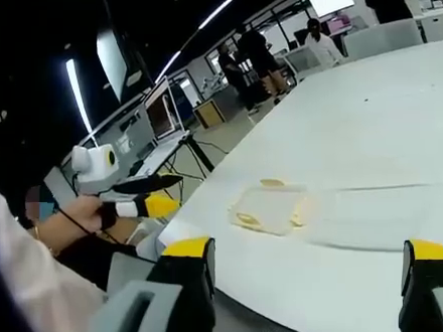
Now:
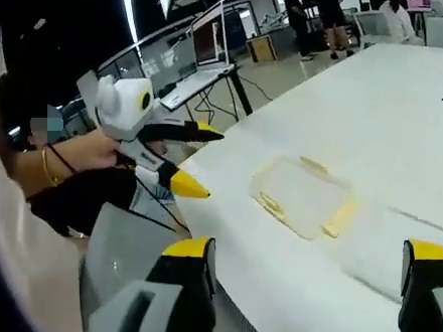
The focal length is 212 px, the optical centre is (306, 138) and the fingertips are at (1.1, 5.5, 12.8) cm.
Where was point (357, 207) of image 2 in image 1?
[314, 199]
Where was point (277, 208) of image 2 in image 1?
[253, 221]
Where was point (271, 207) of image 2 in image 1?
[248, 223]
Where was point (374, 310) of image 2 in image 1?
[345, 264]
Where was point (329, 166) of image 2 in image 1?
[284, 179]
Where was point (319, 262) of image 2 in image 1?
[295, 246]
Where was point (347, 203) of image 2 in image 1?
[306, 198]
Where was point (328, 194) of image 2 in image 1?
[290, 199]
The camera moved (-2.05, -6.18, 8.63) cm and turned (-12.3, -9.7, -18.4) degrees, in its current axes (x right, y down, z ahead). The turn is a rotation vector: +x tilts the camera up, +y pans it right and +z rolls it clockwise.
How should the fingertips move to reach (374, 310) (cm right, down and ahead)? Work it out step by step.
Match in image 1: (345, 264)
Lens distortion: too large to triangulate
Depth by eye: about 16.2 cm
Right of the camera: about 7.1 cm
Down from the camera: about 18.4 cm
Offset = (right, down, depth) - fingertips = (7.1, 18.4, 16.2) - (1.1, 5.5, 12.8) = (6.0, 12.9, 3.4) cm
Between the fingers? no
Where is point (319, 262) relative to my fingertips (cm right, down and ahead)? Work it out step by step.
Match in image 1: (295, 246)
Lens distortion: too large to triangulate
Depth by eye: about 23.1 cm
Right of the camera: about 1.6 cm
Down from the camera: about 15.4 cm
Offset = (right, down, depth) - fingertips = (1.6, 15.4, 23.1) - (1.1, 5.5, 12.8) = (0.5, 9.9, 10.3) cm
Between the fingers? no
